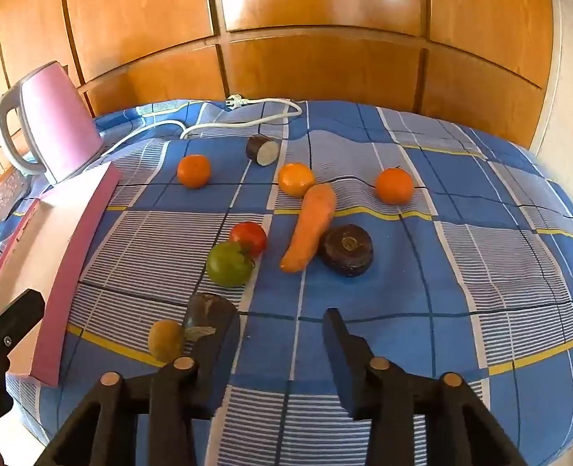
So how far away from us is the nearby kiwi at pixel column 165, row 340 in this picture? Use mm. Digits only. 133
What is the distance between the camera and the surface at column 208, row 165? Use mm. Digits only. 274
Depth reading at the surface at column 267, row 226? Use mm. Digits only. 229
Does the camera see the surface at column 219, row 36 at a greater distance than the surface at column 268, row 255? Yes.
What's the camera depth reading for the surface at column 347, row 420? Use mm. Digits only. 111
Which is closer to where the photo was taken from, the surface at column 294, row 223 or the surface at column 128, row 368? surface at column 128, row 368
